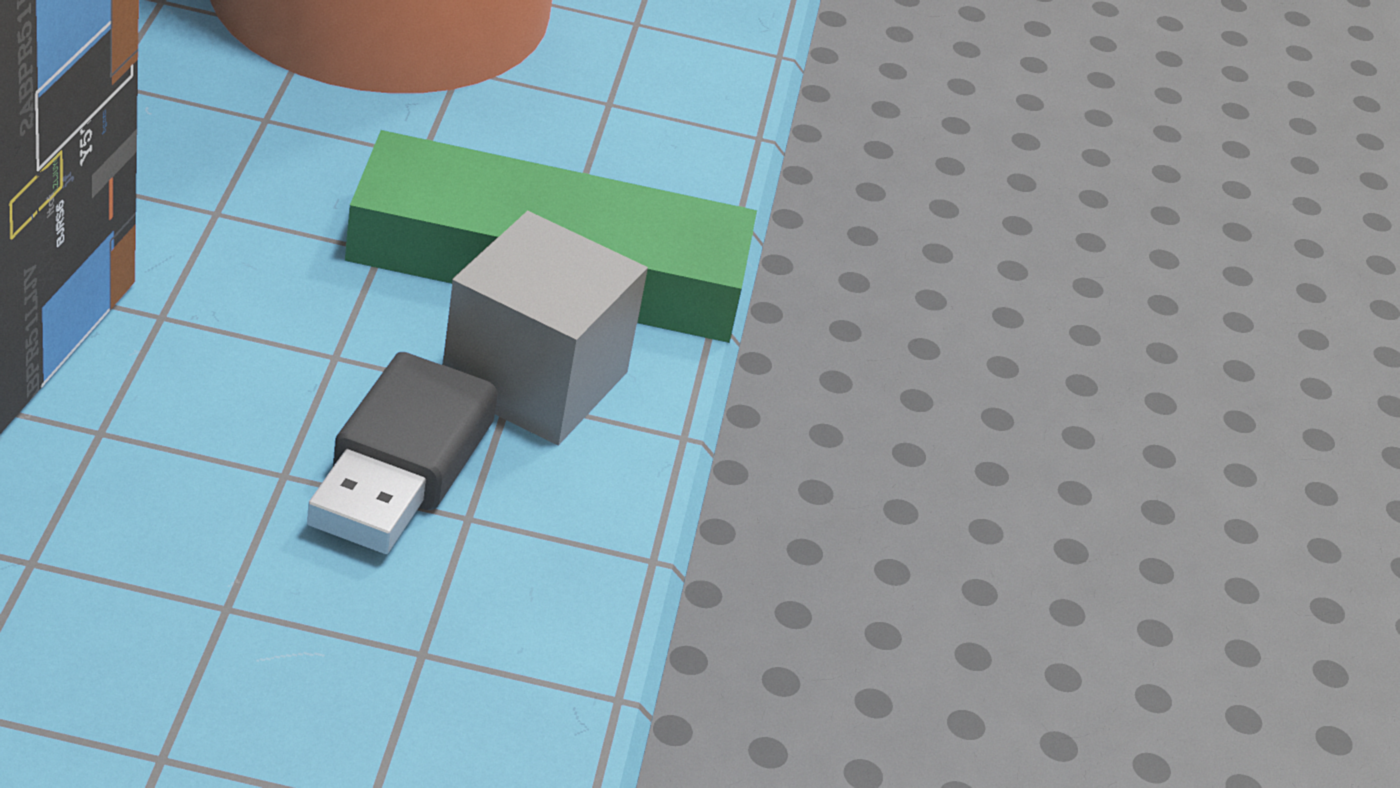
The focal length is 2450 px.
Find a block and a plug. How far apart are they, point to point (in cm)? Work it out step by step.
Block: at (484, 194), depth ~ 37.6 cm
Plug: at (401, 450), depth ~ 33.4 cm
Gap across the image ~ 3.9 cm
Depth gap = 37.6 - 33.4 = 4.2 cm
Distance = sqrt(gap across the image**2 + depth gap**2) = sqrt(3.9**2 + 4.2**2) = 5.7 cm
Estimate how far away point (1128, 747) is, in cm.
146.5
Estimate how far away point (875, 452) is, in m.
1.625
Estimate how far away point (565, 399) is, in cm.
34.7
